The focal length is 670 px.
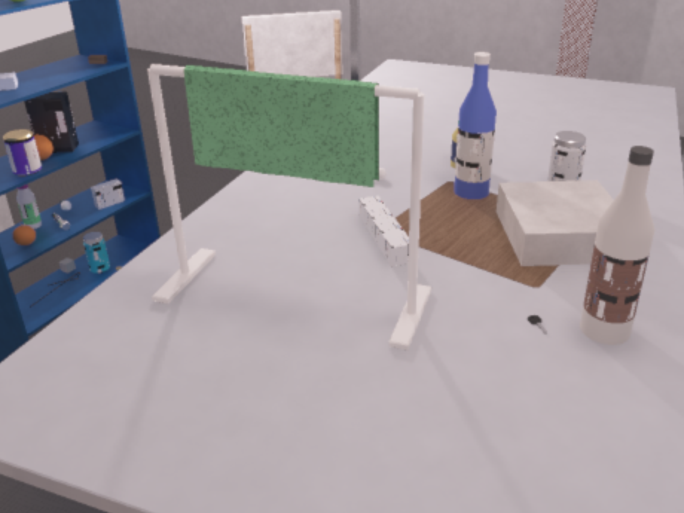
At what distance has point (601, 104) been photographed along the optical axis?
1917mm

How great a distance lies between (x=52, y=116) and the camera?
195.8 cm

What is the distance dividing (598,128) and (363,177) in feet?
3.474

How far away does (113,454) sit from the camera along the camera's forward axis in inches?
33.79

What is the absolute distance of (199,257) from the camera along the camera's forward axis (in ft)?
4.008

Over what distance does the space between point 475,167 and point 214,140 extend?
0.594 m

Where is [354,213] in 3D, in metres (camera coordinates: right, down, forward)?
(0.026, -0.089, 1.378)

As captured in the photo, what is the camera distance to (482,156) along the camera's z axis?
1.366 metres

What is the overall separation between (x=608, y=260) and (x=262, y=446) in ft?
1.757

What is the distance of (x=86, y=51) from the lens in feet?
6.921

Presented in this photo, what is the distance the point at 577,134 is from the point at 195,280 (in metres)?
0.839

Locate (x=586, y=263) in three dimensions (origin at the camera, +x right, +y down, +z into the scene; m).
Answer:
(0.439, 0.013, 1.190)

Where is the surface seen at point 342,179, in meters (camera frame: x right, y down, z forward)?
(0.001, -0.112, 0.970)

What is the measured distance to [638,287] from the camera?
957mm

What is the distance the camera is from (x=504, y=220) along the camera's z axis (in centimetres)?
129.7

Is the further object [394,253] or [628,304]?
[394,253]

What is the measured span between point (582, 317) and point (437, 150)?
2.379ft

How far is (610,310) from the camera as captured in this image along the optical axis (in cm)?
97.3

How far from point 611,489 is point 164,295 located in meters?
0.726
